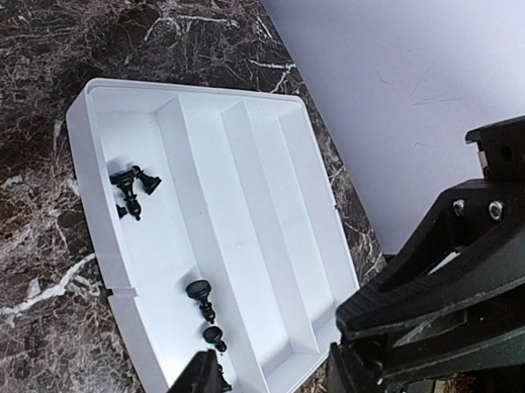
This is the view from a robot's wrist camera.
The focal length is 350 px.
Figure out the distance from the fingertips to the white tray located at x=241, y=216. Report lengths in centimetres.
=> ~23.6 centimetres
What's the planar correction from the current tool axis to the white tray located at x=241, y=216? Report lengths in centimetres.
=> 2.7 centimetres to the left, then 7.7 centimetres down
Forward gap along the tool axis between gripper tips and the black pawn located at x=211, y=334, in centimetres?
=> ~11.6 centimetres
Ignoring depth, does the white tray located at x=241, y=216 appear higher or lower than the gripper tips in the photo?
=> higher
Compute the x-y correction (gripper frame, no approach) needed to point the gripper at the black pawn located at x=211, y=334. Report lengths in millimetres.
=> 45 millimetres to the left, then 124 millimetres down
